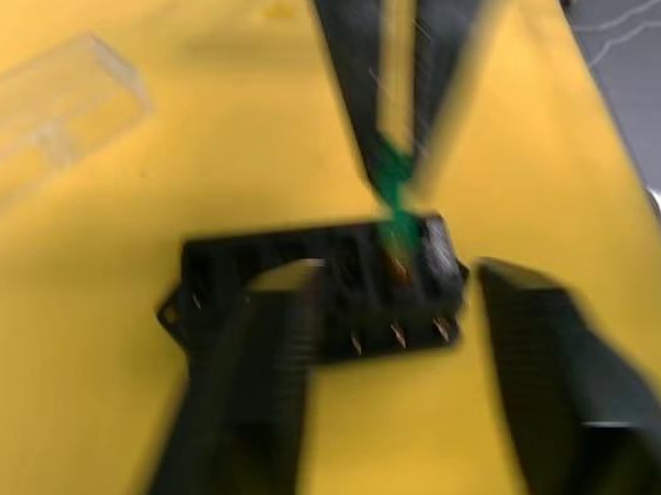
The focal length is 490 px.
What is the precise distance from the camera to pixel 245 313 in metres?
0.072

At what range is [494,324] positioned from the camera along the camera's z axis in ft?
0.287

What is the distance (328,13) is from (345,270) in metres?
0.088

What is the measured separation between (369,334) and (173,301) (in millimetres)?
65

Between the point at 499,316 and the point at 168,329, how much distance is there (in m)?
0.109

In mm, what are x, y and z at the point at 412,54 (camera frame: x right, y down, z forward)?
(13, -30, 74)

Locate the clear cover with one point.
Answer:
(39, 125)

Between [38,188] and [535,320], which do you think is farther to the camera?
[38,188]

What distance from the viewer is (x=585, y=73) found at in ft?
0.839

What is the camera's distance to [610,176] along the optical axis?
0.220 metres

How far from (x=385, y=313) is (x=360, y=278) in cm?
1.3

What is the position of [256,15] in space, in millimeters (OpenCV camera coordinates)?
(-39, -124, 258)

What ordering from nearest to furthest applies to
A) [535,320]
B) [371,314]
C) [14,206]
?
[535,320], [371,314], [14,206]

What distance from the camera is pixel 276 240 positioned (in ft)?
0.511

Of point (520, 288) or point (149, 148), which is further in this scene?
point (149, 148)

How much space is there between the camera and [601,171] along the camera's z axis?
0.221 meters

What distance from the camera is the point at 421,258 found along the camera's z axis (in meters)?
0.155

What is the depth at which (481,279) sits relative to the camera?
0.095 m
